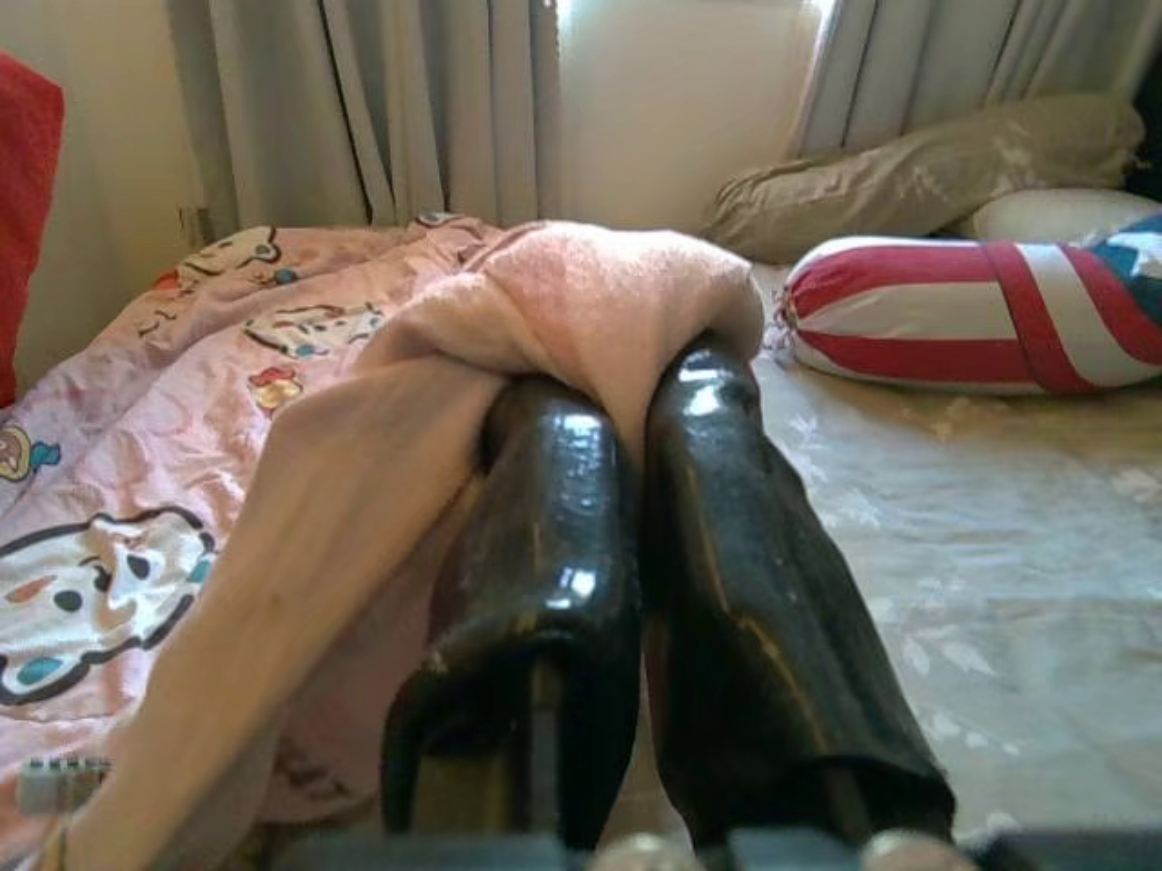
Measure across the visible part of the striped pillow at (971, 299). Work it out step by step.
Actual span ≈ 18.6 cm
Edge pixels: (967, 240), (979, 390)
Span in pixels = √((979 − 967)² + (390 − 240)²) = 150 px
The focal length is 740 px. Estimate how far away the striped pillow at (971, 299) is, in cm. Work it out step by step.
Depth = focal length × actual span / span in pixels = 740 × 18.6 / 150 = 91.8 cm
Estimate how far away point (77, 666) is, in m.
0.490
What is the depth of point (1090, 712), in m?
0.537
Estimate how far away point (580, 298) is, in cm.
8.4
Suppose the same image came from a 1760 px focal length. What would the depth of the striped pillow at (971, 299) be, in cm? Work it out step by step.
Depth = focal length × actual span / span in pixels = 1760 × 18.6 / 150 = 218.2 cm
